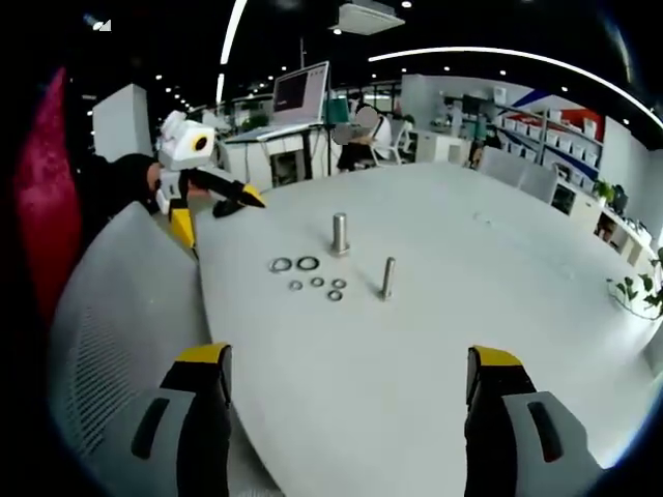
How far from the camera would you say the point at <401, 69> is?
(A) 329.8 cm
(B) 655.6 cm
A
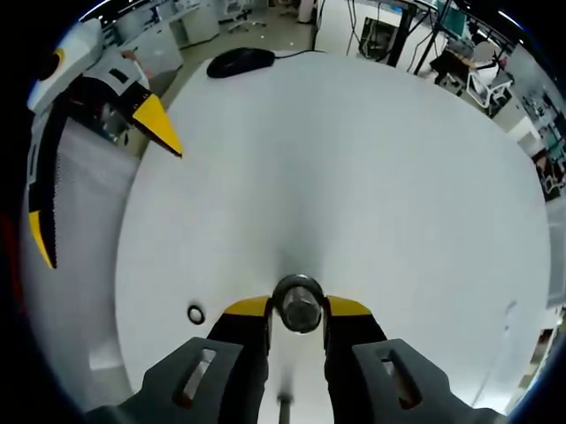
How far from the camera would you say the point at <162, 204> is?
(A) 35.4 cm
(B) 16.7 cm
B
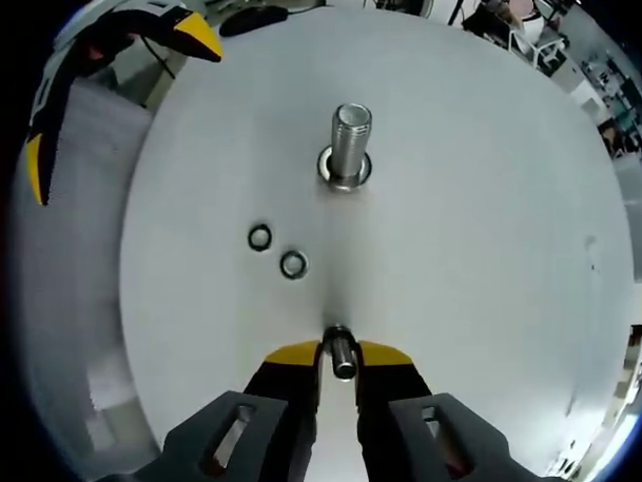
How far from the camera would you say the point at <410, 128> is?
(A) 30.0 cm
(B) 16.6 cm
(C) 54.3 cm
B
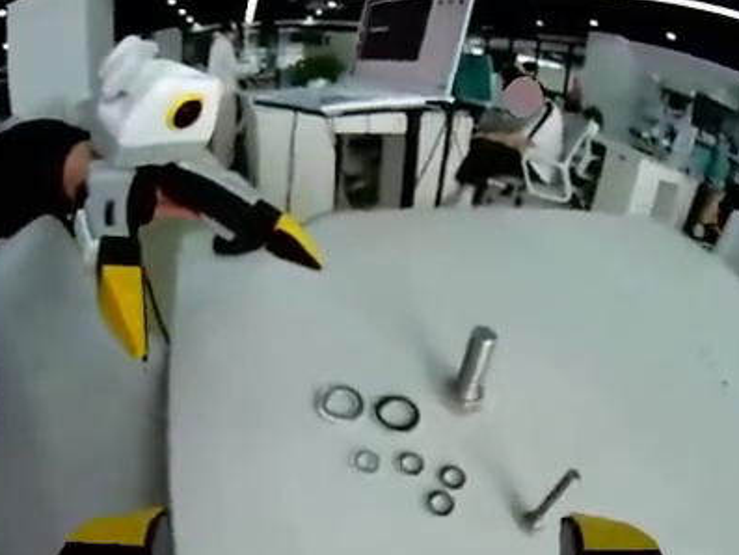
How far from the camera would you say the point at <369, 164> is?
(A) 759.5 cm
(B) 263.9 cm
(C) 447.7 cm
B
